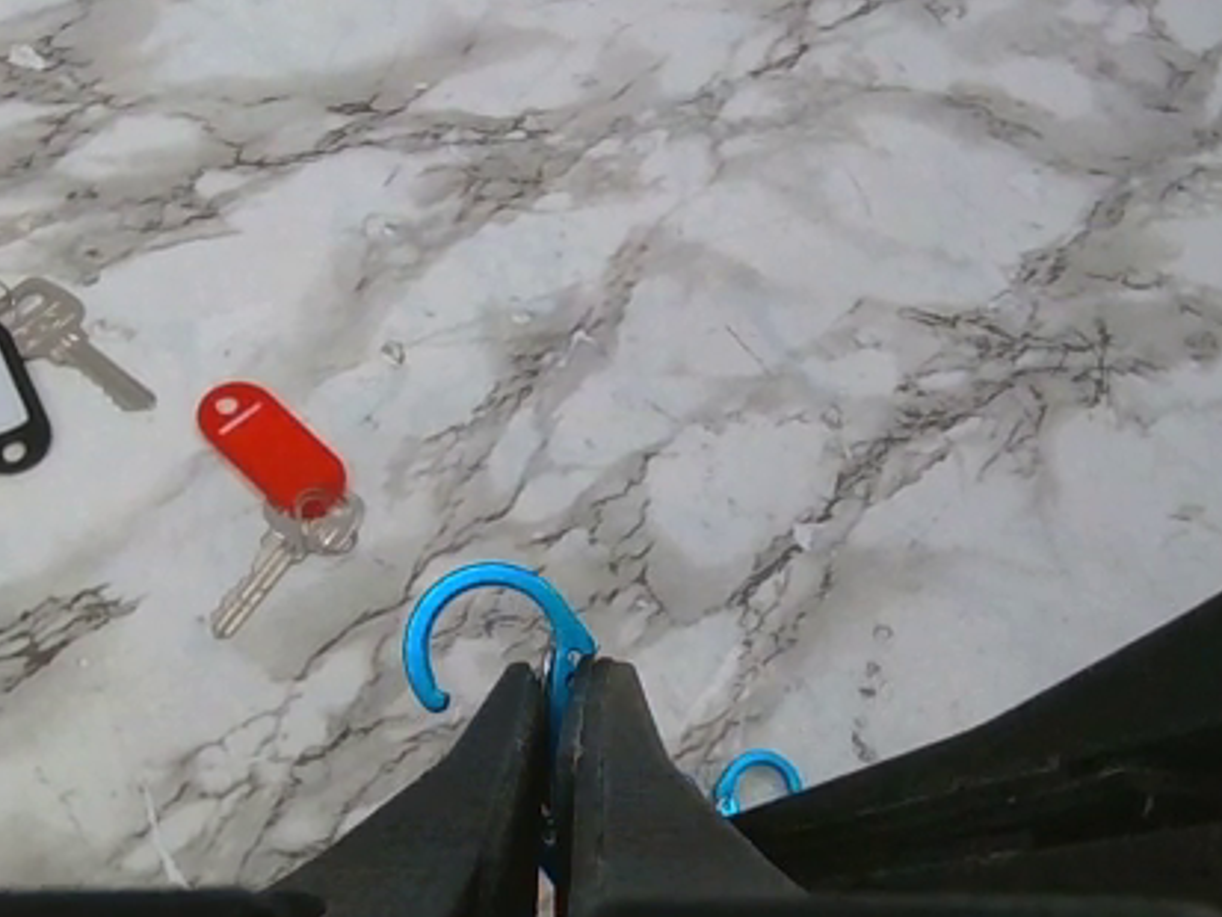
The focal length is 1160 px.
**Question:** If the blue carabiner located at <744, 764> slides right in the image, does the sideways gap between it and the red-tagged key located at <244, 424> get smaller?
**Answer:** no

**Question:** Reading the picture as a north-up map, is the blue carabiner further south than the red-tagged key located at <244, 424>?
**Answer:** yes

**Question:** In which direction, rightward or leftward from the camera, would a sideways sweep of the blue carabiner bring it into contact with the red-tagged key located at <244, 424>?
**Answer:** leftward

